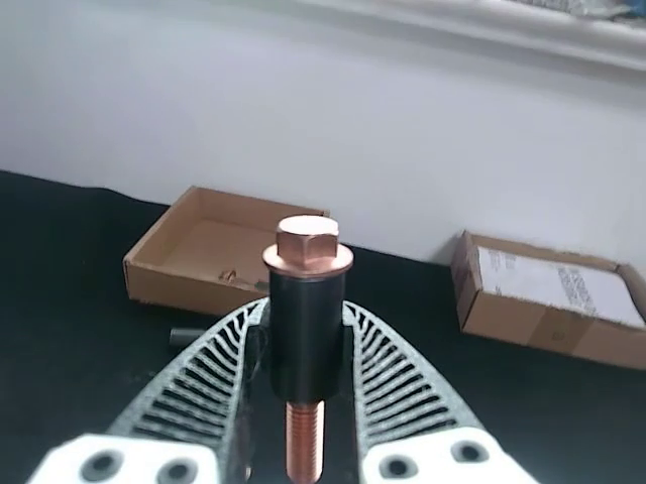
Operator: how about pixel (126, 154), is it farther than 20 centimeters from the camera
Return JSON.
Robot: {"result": true}
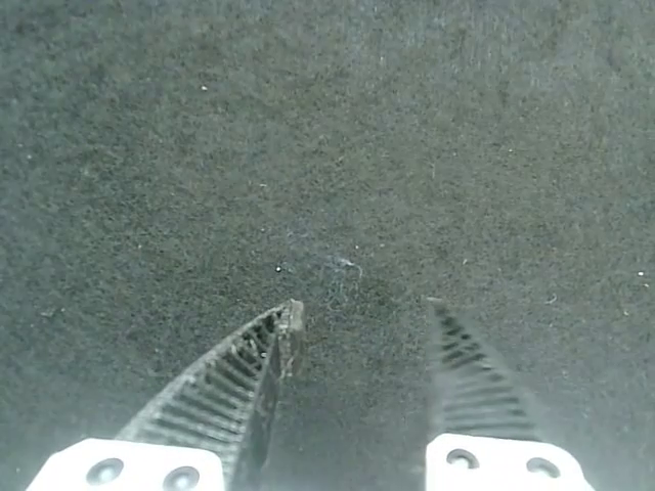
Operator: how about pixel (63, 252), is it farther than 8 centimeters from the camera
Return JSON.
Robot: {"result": true}
